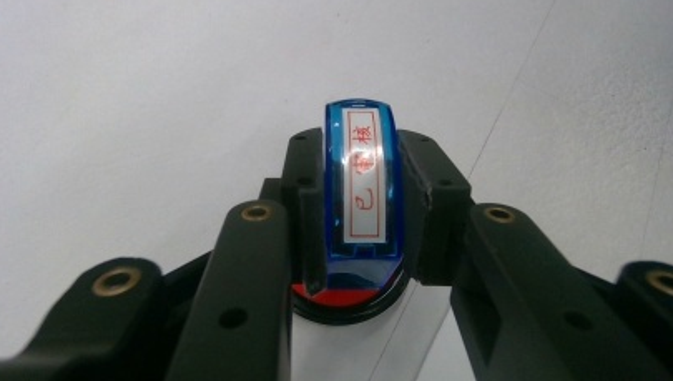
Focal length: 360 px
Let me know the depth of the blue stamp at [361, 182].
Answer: Looks like 3.7 in.
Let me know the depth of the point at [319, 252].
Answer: Looks like 3.5 in.
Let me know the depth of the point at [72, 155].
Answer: Looks like 6.9 in.
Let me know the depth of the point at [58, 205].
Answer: Looks like 6.4 in.
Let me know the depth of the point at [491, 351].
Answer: Looks like 2.8 in.
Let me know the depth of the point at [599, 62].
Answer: Looks like 9.4 in.
